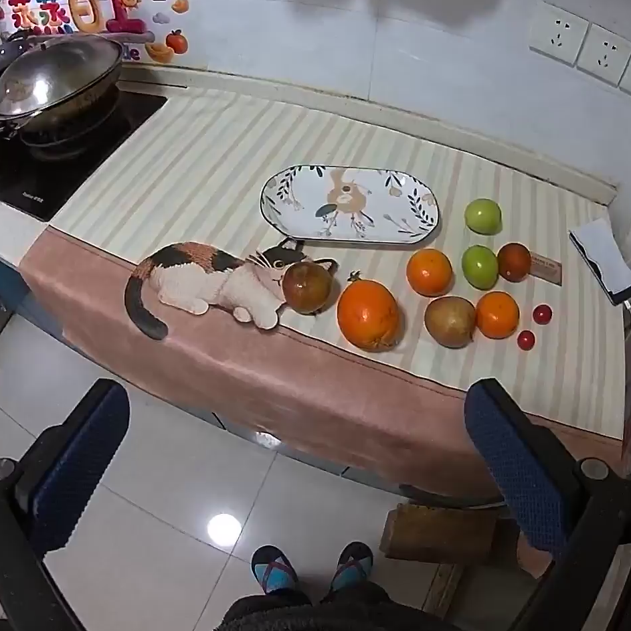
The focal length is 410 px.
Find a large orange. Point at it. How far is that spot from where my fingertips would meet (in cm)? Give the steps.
Where the fingertips would meet: pixel (293, 367), depth ≈ 13.1 cm
Large orange: pixel (367, 313), depth ≈ 46.7 cm
Forward = object depth - fingertip depth = 46.7 - 13.1 = 33.6 cm
Right of the fingertips ≈ 8.5 cm
Down from the fingertips ≈ 2.6 cm
Straight-line distance = √(forward² + right² + down²) = √(33.6² + 8.5² + 2.6²) = 34.8 cm
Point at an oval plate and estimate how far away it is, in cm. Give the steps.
Pixel: (338, 204)
Opposite edges: (260, 199), (438, 209)
Apparent size = √((438 - 260)² + (209 - 199)²) = 178 px
Physical size ≈ 28.0 cm
Depth = focal length · physical size / apparent size = 410 · 28.0 / 178 = 64.5 cm
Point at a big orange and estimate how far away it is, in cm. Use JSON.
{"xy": [431, 274], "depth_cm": 52.8}
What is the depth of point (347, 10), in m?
0.624
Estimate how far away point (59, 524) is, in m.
0.069
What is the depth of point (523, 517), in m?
0.074
